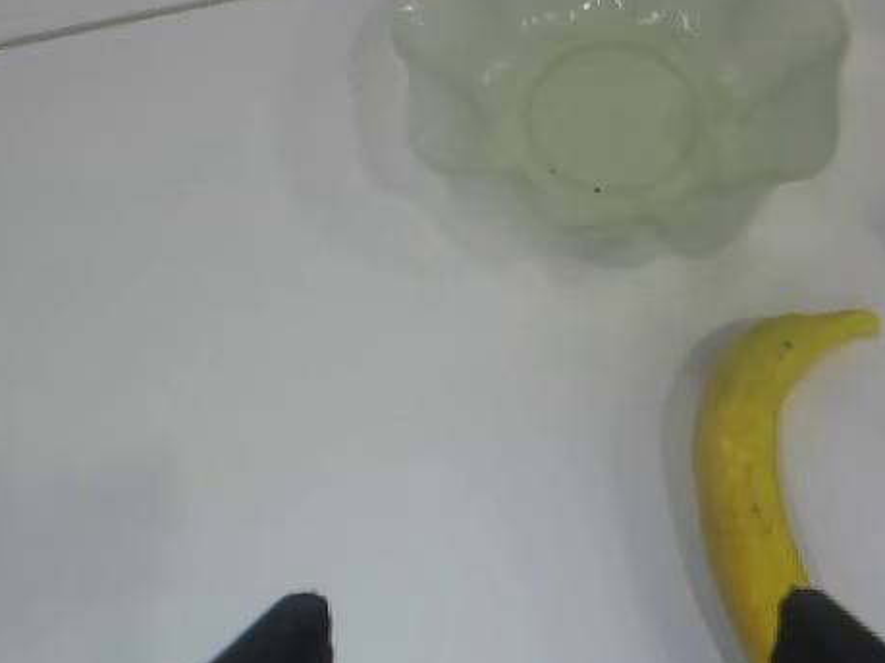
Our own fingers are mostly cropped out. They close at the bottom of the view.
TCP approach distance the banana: 25.2 centimeters
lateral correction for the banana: Right
